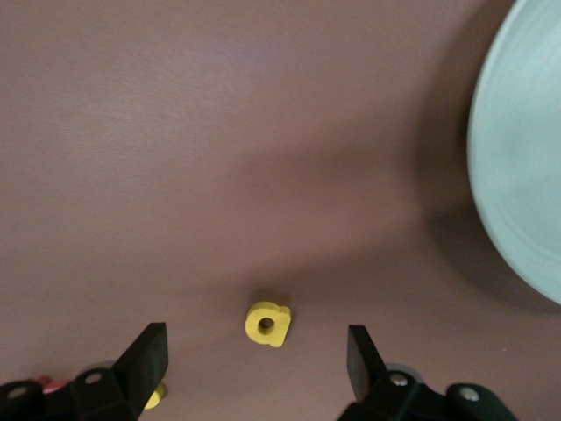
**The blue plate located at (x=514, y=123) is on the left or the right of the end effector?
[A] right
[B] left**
A

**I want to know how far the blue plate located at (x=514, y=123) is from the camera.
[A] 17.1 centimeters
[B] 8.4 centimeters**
A

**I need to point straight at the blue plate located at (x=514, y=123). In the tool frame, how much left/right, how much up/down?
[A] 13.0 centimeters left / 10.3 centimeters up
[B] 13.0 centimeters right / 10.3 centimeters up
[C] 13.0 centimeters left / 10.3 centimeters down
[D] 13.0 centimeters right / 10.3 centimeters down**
B

